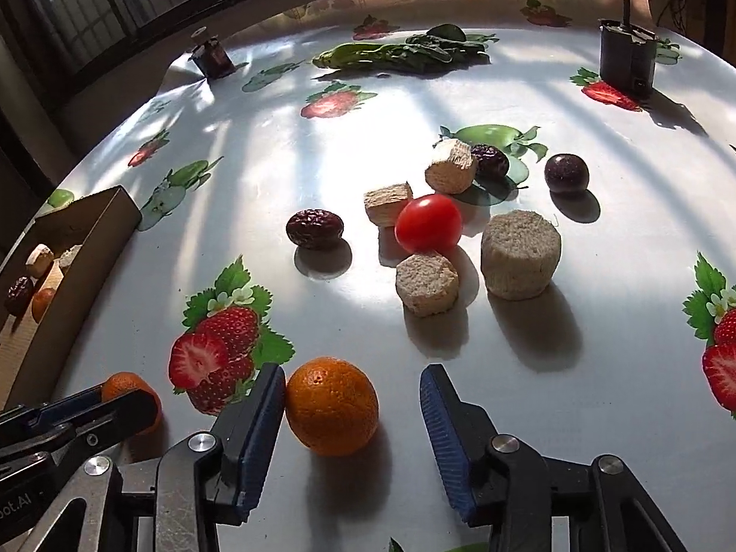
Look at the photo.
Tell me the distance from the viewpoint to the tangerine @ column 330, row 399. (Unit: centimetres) 11.1 cm
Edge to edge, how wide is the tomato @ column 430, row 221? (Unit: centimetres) 3.1 cm
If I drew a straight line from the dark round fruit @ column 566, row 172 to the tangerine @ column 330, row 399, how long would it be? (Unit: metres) 0.163 m
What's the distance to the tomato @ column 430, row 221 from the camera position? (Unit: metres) 0.160 m
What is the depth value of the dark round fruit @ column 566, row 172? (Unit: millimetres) 165 mm
